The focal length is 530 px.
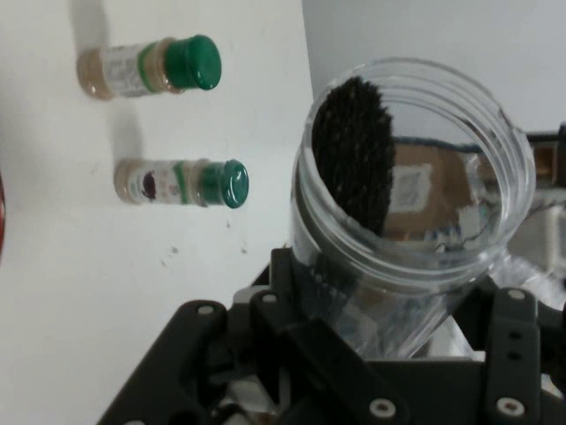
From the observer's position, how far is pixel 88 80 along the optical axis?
0.388 metres

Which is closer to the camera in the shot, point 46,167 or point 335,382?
point 335,382

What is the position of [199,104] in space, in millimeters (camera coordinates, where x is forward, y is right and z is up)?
(529, -83, 106)

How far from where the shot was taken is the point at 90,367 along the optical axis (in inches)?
15.92

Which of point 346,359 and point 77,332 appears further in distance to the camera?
point 77,332

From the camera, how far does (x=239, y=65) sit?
1.969 ft

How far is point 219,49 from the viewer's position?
563 millimetres

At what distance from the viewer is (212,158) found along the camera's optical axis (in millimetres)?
552

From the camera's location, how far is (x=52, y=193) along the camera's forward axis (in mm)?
373

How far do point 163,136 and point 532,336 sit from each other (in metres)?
0.405

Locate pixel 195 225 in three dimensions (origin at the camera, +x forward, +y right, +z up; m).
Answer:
(0.525, -0.087, -0.013)

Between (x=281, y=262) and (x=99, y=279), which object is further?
(x=99, y=279)

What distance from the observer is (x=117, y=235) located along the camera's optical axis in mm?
429

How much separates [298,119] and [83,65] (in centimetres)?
40.2

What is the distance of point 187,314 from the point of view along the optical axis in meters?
0.138

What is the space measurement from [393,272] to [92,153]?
32.1cm

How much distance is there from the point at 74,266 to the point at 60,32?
16.5 centimetres
